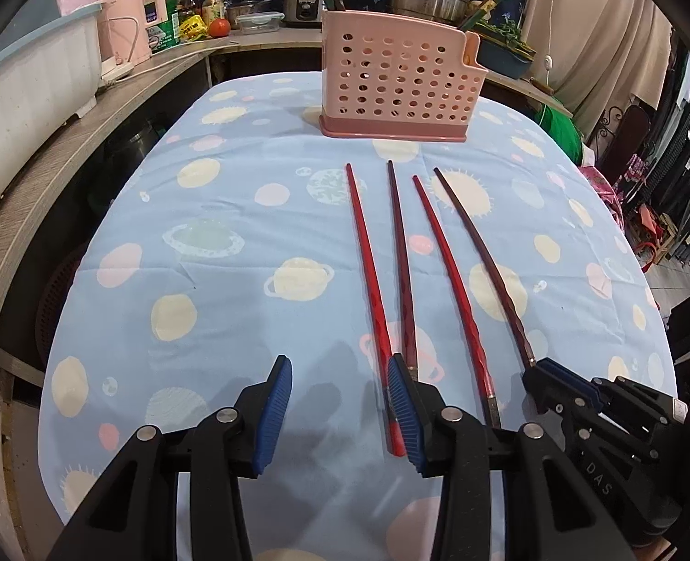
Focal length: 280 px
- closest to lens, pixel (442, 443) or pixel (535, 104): pixel (442, 443)
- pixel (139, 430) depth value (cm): 6.0
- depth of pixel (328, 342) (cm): 16.2
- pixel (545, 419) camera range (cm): 13.9
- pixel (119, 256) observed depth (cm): 18.0
